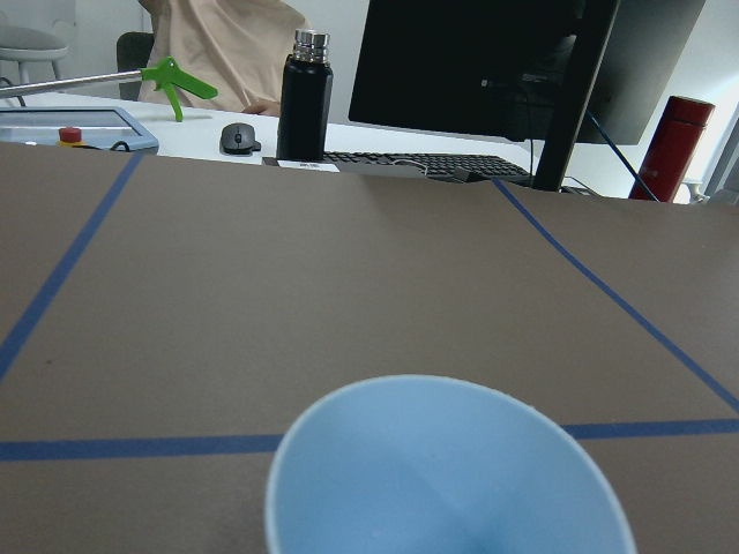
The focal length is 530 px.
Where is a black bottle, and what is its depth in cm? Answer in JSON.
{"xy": [306, 75], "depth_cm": 72.2}
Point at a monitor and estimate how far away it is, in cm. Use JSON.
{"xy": [491, 68], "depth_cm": 70.7}
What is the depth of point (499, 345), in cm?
33.9
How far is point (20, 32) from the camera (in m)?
1.792
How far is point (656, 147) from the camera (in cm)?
79.0
